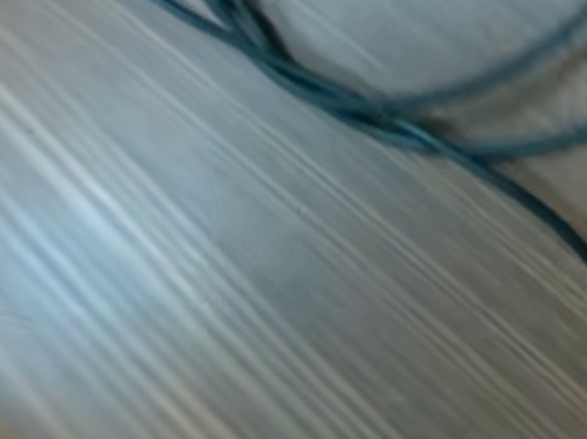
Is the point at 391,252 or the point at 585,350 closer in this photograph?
the point at 585,350

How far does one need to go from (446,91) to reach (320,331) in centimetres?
7.9

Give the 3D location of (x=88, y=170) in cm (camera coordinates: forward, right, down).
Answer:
(30.4, -6.7, -1.6)

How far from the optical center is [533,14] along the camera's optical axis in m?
0.22

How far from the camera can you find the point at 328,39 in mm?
254

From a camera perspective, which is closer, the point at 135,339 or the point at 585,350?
the point at 585,350

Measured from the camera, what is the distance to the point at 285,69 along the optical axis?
10.25 inches

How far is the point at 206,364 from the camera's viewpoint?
0.930 feet

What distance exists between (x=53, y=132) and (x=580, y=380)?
0.633 ft

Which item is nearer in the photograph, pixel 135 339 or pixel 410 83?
pixel 410 83

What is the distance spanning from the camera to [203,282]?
0.28m

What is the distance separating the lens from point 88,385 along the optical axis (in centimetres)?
31.0

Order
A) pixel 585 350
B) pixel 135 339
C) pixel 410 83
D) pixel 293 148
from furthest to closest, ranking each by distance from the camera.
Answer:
pixel 135 339 → pixel 293 148 → pixel 410 83 → pixel 585 350

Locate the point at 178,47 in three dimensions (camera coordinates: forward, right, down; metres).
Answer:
(0.282, -0.034, -0.053)

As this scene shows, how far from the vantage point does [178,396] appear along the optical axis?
0.953 feet

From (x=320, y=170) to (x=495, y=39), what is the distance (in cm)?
6.2

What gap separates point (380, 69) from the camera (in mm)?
247

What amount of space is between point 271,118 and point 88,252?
3.35 inches

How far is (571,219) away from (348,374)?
8.0cm

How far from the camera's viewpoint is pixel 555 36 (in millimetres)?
221

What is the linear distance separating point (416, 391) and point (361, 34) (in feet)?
0.33

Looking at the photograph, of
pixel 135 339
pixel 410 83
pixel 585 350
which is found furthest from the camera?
pixel 135 339

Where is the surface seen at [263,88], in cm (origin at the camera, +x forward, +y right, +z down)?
(26.7, -0.8, -3.8)
